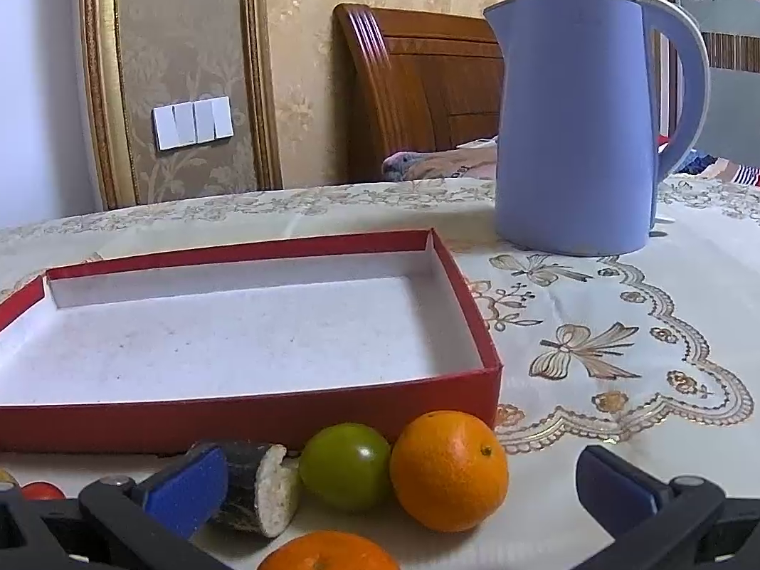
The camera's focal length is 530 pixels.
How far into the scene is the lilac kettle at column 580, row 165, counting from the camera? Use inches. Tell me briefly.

The lilac kettle at column 580, row 165 has a depth from the camera of 15.8in.

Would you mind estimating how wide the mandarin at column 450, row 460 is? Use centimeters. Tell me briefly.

For the mandarin at column 450, row 460, the width is 3.9cm.

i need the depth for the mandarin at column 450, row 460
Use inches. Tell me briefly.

In camera coordinates, the mandarin at column 450, row 460 has a depth of 6.5in.

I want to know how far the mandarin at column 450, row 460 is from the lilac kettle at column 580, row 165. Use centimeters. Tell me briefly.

The mandarin at column 450, row 460 and the lilac kettle at column 580, row 165 are 32.0cm apart.

